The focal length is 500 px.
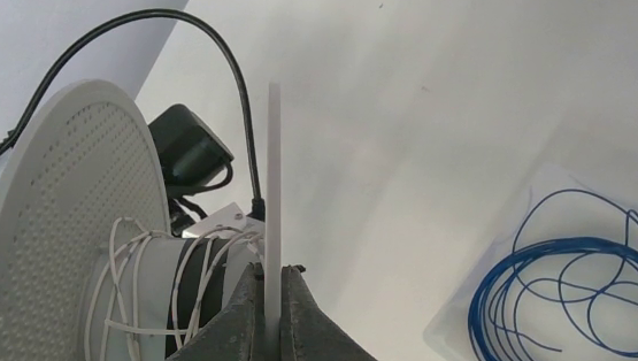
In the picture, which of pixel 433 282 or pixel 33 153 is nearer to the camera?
pixel 33 153

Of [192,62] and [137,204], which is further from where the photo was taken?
[192,62]

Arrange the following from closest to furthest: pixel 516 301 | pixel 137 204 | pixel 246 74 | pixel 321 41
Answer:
1. pixel 137 204
2. pixel 516 301
3. pixel 321 41
4. pixel 246 74

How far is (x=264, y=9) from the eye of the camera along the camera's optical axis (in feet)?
2.271

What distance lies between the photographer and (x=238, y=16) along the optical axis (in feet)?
2.348

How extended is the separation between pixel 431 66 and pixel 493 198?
0.160 metres

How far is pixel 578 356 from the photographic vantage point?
1.268 ft

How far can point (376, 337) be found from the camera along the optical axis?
0.469 meters

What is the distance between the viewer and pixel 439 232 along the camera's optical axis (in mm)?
474

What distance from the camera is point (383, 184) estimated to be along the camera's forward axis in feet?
1.704

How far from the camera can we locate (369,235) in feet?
1.665

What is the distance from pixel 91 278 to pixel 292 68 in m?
0.513

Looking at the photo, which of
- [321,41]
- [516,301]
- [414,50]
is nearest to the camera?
[516,301]

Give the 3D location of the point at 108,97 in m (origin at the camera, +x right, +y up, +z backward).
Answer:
(-0.076, 0.030, -0.175)

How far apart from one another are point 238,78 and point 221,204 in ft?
0.561

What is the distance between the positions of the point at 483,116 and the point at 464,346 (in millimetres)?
215

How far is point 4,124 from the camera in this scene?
699 mm

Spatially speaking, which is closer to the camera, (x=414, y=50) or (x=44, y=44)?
(x=414, y=50)

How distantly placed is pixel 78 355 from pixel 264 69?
0.551 m

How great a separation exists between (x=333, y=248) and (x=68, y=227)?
0.397m

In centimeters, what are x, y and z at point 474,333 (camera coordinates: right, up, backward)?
(13.2, -13.2, -42.7)

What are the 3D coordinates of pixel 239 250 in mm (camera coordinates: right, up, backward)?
(-28, -25, -173)

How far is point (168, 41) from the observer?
78.2cm
